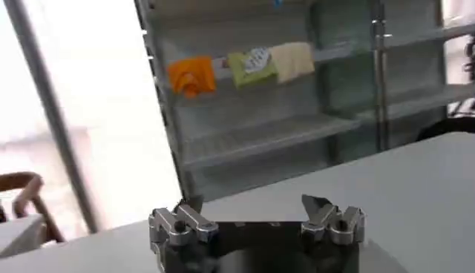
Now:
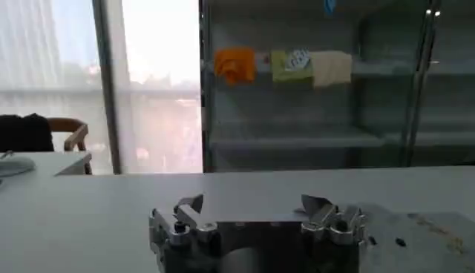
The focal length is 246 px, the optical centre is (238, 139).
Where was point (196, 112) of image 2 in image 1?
[161, 134]
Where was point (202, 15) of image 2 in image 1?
[145, 32]
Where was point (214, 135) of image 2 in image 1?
[187, 155]
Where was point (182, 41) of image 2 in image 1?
[129, 62]
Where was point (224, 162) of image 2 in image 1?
[203, 178]
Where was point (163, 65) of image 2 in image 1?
[114, 91]
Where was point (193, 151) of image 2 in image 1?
[168, 175]
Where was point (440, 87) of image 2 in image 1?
[394, 59]
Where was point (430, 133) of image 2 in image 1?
[397, 104]
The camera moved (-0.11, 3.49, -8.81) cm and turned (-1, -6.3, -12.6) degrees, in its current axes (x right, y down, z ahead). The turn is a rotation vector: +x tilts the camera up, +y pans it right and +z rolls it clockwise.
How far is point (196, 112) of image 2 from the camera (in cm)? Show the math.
Match in image 1: (161, 134)
Lens distortion: small
Corrected for the turn = (161, 134) rotated by (1, 6.3, 12.6) degrees = (193, 117)
Parallax in y = 117 - 112 = 5 px, too small to triangulate
Depth by eye: about 170.5 cm
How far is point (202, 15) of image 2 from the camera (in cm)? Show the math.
Match in image 1: (145, 32)
Lens distortion: small
Corrected for the turn = (145, 32) rotated by (1, 6.3, 12.6) degrees = (199, 16)
Parallax in x = 199 - 202 = -3 px, too small to triangulate
Depth by eye: about 95.5 cm
